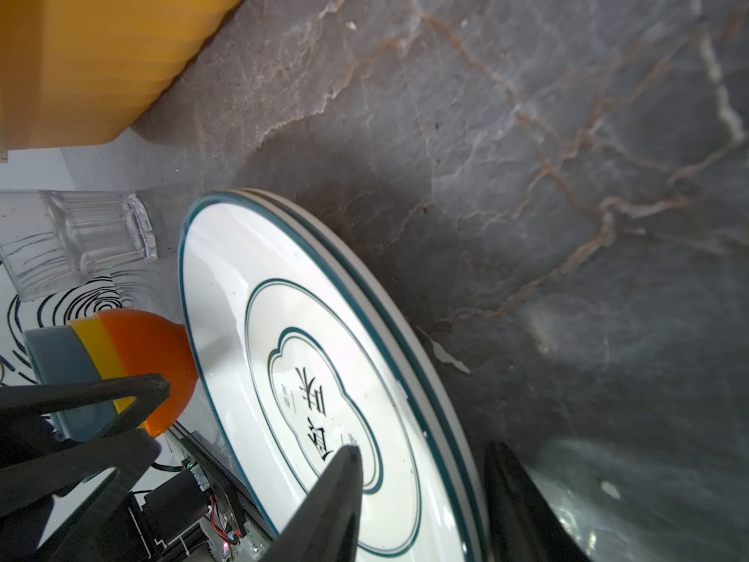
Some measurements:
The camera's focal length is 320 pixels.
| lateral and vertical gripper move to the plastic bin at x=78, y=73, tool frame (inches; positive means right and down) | (-5, -4) |
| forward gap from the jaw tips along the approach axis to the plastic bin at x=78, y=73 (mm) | 83 |
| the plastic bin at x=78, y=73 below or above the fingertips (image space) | above |
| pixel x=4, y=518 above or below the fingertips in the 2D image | below |
